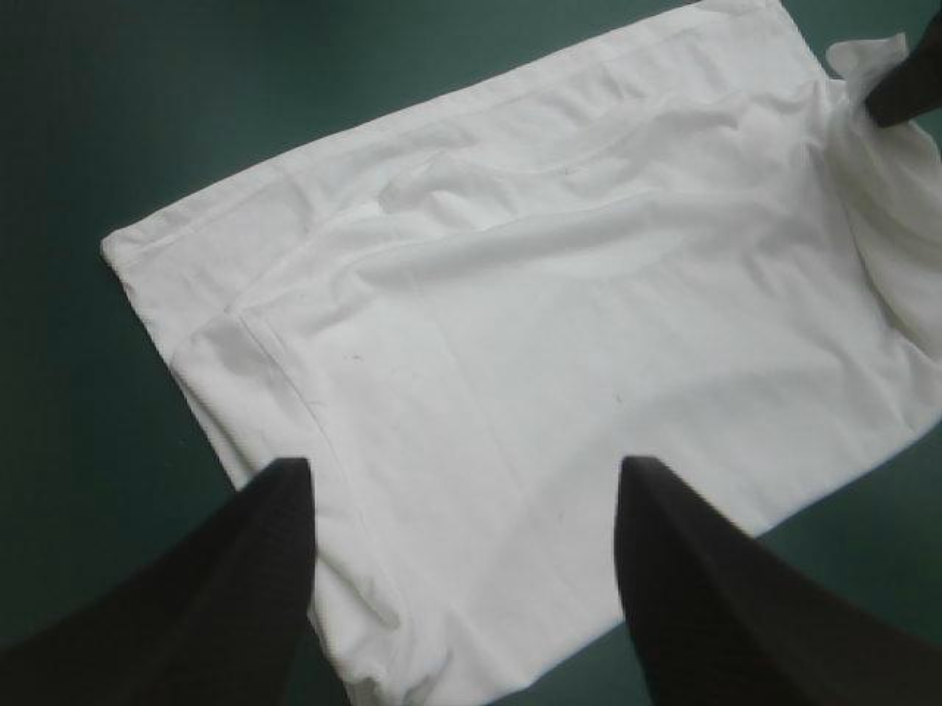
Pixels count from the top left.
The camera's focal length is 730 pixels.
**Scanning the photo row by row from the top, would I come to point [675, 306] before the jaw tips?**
yes

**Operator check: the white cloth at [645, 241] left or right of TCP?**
right

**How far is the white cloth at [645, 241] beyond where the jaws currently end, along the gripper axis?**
around 36.0 cm

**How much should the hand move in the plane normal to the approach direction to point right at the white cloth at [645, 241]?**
right by 11.9 cm and down by 5.1 cm

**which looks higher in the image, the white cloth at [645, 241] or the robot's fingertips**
the white cloth at [645, 241]

